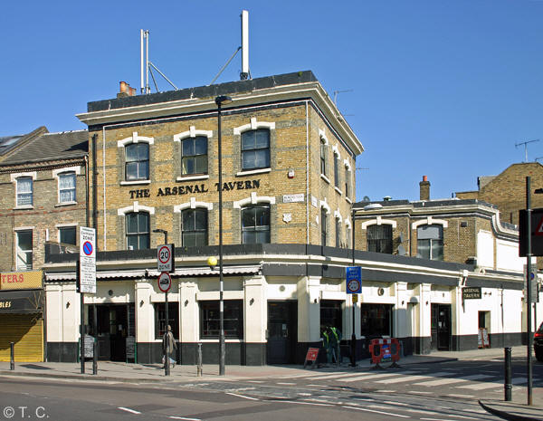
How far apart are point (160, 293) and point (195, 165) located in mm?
6060

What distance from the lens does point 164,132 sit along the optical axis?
28859 mm

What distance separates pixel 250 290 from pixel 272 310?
1.27 meters

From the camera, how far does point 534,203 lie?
49.3m

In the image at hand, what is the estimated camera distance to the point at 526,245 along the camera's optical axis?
14156mm

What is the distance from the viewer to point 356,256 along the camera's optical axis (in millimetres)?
27250

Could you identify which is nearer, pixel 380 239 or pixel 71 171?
pixel 71 171

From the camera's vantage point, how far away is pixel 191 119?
93.4ft

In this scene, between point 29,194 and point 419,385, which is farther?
point 29,194

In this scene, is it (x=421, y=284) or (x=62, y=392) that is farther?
(x=421, y=284)

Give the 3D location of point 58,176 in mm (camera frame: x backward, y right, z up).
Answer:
(-30875, -10315, 1664)

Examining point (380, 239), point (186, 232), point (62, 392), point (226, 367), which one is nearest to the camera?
point (62, 392)

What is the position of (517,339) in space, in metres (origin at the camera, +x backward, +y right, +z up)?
(-40.69, 15.67, -8.25)

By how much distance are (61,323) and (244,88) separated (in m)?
12.9

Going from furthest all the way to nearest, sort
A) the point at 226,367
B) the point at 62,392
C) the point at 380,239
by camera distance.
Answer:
the point at 380,239 > the point at 226,367 > the point at 62,392

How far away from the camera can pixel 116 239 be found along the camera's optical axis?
95.9 ft

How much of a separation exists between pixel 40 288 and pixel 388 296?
51.8 ft

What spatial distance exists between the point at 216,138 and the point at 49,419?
18.3 meters

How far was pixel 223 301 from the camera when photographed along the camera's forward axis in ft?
77.4

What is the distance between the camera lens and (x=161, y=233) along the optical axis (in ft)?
94.1

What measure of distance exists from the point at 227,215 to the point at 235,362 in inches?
253

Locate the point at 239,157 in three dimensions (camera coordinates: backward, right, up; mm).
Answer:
(-27578, -1389, 2269)

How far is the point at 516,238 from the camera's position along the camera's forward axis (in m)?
42.1
